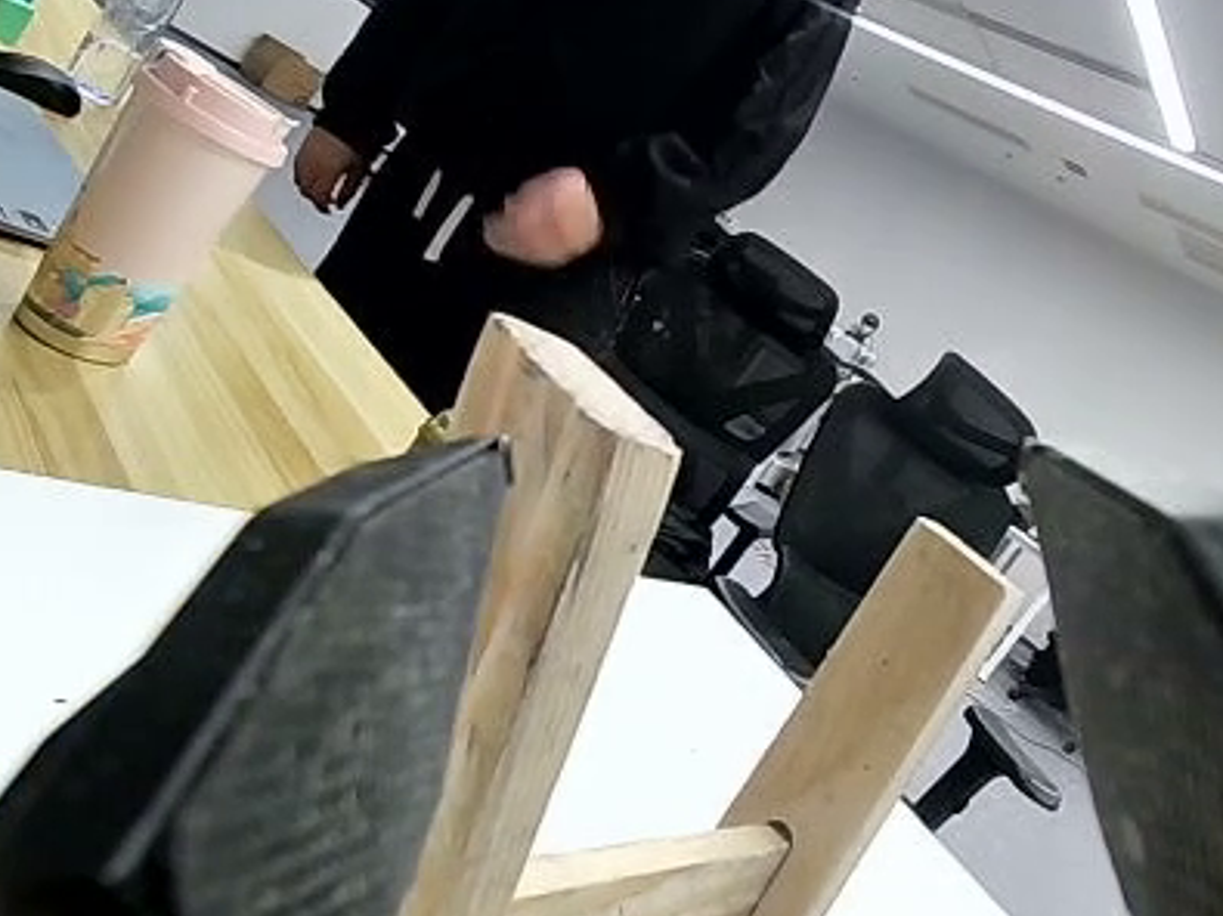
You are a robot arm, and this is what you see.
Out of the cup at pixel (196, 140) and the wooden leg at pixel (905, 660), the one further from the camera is the cup.
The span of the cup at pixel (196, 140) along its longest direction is 19.3 cm.
